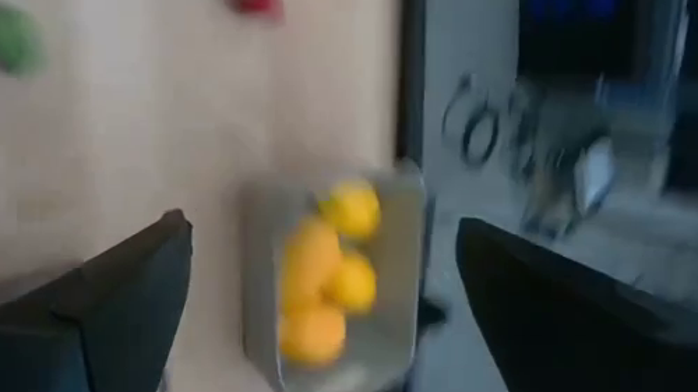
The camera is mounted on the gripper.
* **L/R offset from the jaws to the yellow lemon at pixel column 351, row 207:** right: 4 cm
* **gripper advance to level with the yellow lemon at pixel column 351, row 207:** 24 cm
* **the pale grey basket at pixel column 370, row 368 in-plane gripper correction:** right: 6 cm, down: 27 cm
